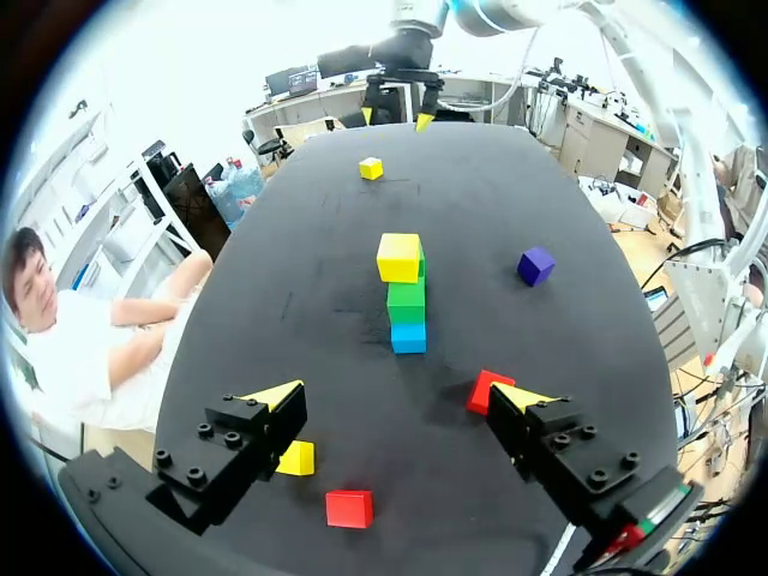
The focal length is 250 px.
Question: If this photo were turned upside down, which would then appear higher in it: the yellow cube at column 399, row 252 or the red cube at column 348, row 507?
Answer: The red cube.

Question: If the purple cube at column 537, row 263 stays put and the blue cube at column 409, row 336 is nudged sideways toward it, is the blue cube at column 409, row 336 nudged right or left?
Answer: Right.

Question: If a finger tracing straight across the picture must touch the blue cube at column 409, row 336 before the purple cube at column 537, row 263, does it start from the right or left?
Answer: Left.

